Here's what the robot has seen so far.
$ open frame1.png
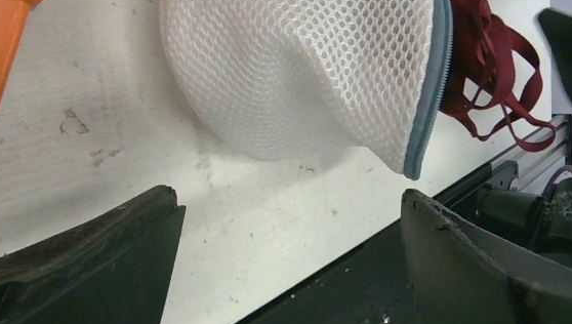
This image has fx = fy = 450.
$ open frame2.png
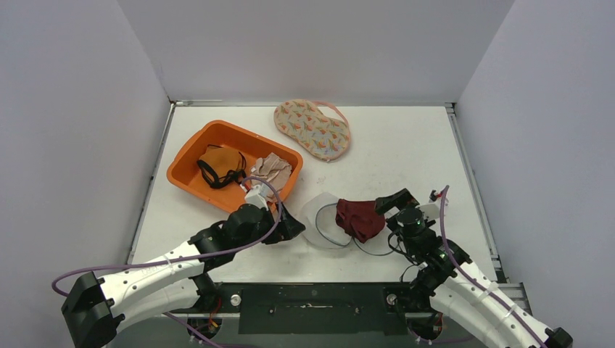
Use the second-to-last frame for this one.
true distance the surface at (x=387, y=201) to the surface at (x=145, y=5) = 9.9 inches
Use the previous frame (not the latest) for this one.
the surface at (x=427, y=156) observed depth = 16.5 inches
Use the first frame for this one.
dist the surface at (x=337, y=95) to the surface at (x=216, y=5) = 2.4 inches
